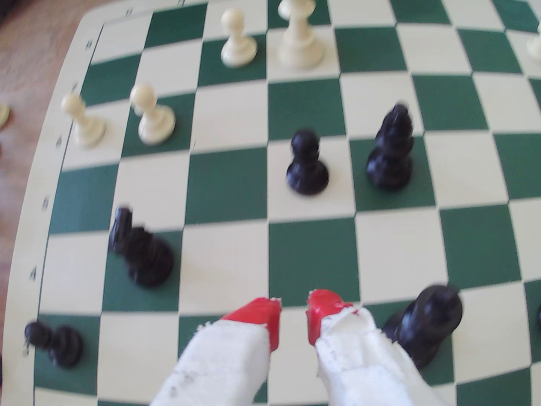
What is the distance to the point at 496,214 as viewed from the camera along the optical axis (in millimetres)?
183

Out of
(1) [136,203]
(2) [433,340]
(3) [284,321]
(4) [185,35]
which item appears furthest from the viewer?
(4) [185,35]

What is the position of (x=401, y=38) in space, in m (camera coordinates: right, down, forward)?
(0.071, -0.090, 0.230)

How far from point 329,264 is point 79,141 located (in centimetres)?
14.1

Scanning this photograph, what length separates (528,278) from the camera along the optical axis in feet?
0.552

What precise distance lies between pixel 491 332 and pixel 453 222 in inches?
2.00

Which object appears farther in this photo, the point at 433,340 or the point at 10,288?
the point at 10,288

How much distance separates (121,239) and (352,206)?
0.094 m

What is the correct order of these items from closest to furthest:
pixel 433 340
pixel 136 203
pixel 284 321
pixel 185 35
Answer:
pixel 433 340 < pixel 284 321 < pixel 136 203 < pixel 185 35

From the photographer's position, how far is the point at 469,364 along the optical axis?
157 millimetres

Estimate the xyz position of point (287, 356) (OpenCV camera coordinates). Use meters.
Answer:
(0.007, 0.058, 0.169)

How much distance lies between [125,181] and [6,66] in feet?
0.543

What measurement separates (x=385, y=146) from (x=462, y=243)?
0.053 m

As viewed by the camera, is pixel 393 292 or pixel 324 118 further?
pixel 324 118

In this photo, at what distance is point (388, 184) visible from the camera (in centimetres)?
19.1

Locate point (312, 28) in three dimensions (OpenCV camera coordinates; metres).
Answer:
(0.023, -0.097, 0.240)

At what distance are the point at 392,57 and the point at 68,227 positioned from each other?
18.5cm

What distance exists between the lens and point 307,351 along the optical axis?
0.169 meters

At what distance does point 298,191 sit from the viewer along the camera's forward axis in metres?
0.196

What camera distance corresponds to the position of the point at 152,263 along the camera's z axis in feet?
0.591

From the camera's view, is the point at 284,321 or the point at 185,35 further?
the point at 185,35

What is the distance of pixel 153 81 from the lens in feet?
0.782

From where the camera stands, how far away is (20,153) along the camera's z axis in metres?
0.233
